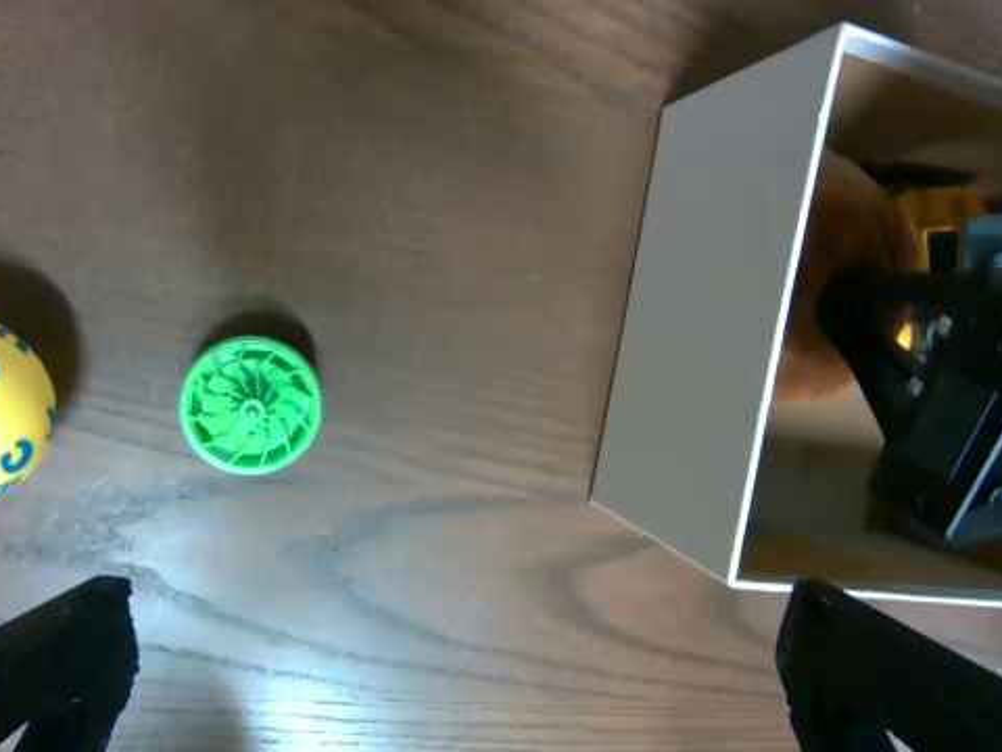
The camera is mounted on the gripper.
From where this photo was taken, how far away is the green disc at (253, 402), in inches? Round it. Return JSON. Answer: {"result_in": 10}
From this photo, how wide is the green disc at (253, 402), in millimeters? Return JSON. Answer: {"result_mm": 51}
